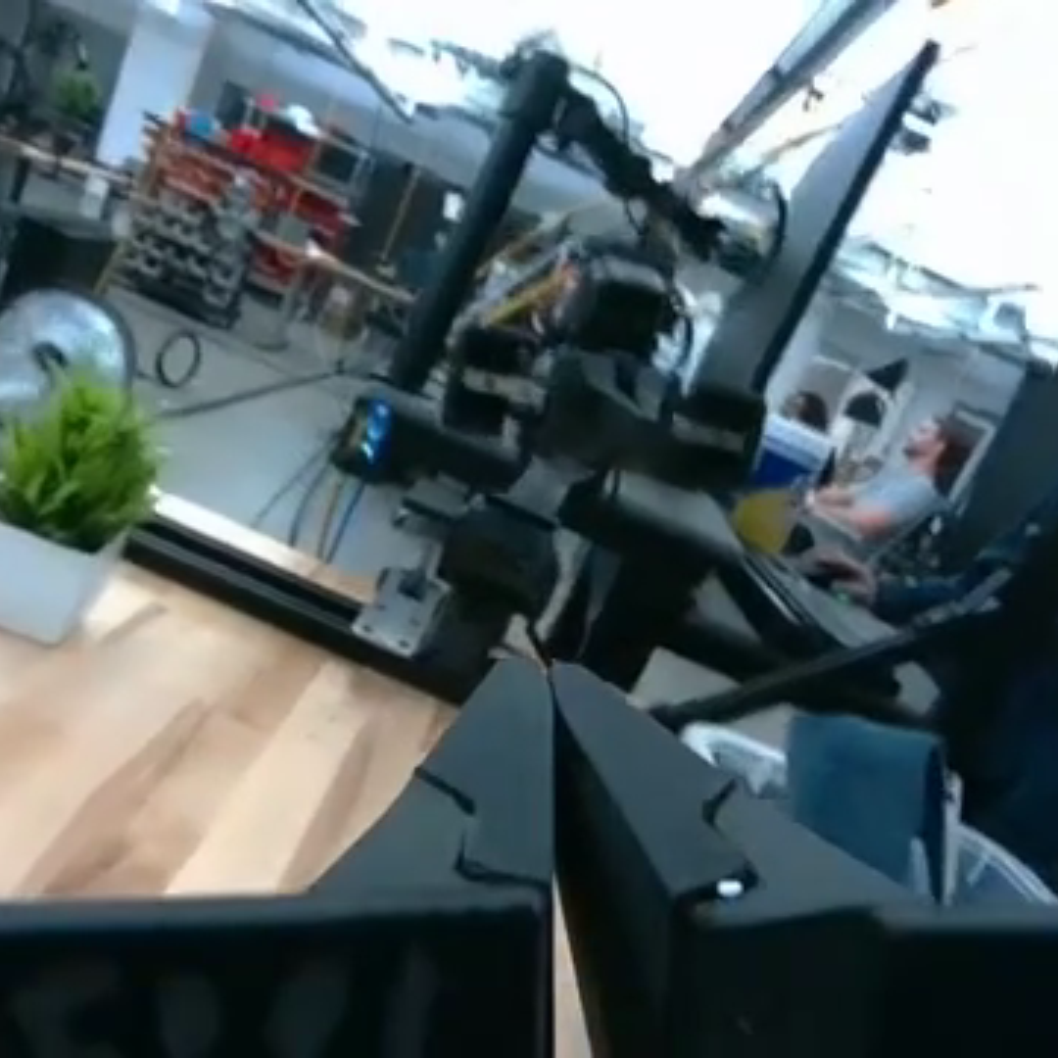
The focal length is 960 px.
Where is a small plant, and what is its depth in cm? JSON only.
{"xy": [80, 456], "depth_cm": 55.0}
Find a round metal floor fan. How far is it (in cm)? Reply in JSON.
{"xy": [60, 333], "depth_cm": 308.6}
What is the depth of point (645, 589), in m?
1.052
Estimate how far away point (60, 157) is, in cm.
454.1
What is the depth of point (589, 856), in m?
0.082
